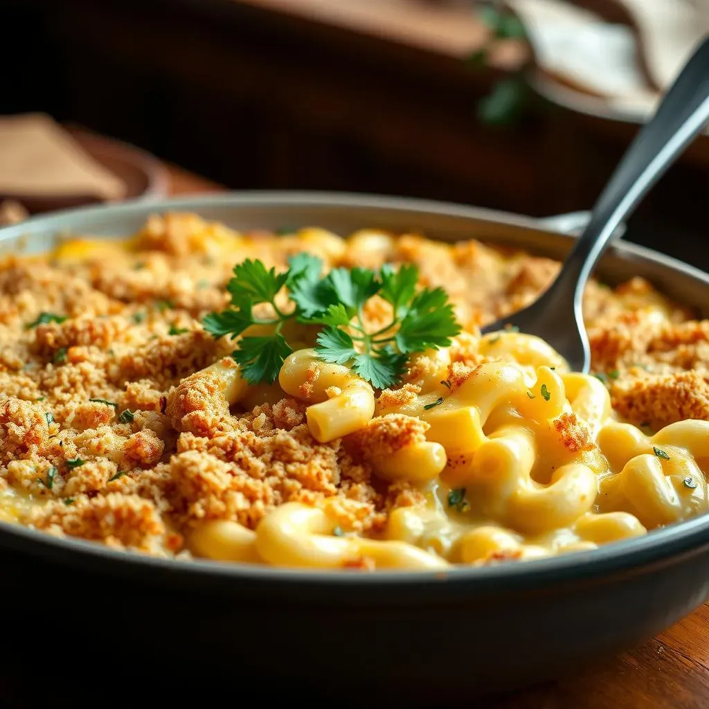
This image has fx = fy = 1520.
Does the golden breadcrumb at column 573, row 433 or the point at column 683, row 541 sit farther from the camera?
Answer:
golden breadcrumb at column 573, row 433
how far away is the point at column 155, row 509 from the golden breadcrumb at column 573, row 433
In cm, please. Round it. Just the number.
Answer:
13
Find the distance between the point at column 291, row 560 and the parsley sprig at column 334, row 317. In cm, please. Round it. Just the number.
Answer:
10
camera to the parsley sprig distance pls
In cm, please. Round it. Just the number.
Answer:
49
Measure the straight-line distance from the point at column 322, row 451 to the point at column 683, row 541. In cm, please. Round it. Just the number.
Answer:
11
I'm checking: the point at column 322, row 451 further than 20 centimetres from the camera? Reply YES or NO.
Answer:
YES
the depth at the point at column 291, row 560, in cm? Round it. Just the number.
Answer:
41
